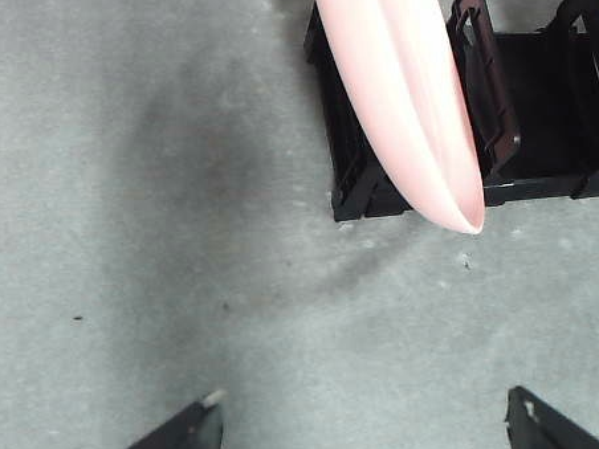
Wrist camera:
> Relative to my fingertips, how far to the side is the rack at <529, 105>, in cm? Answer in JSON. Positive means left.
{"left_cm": -10.7}
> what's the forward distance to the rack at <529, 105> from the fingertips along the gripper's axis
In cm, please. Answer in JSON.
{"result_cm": 30.8}
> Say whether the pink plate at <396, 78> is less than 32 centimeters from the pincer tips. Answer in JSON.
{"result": true}
